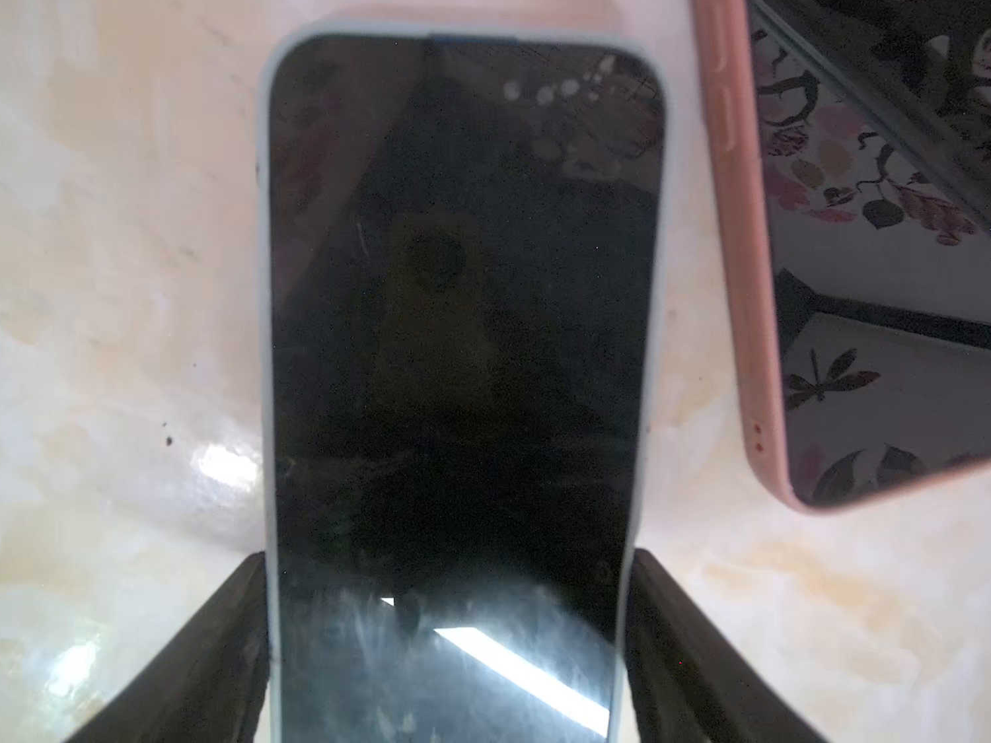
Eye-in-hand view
Q1. How do I reposition the tool tip sideways and up or down so it's aimed at the phone near (410,579)?
A1. 0.2 in to the left, 0.4 in up.

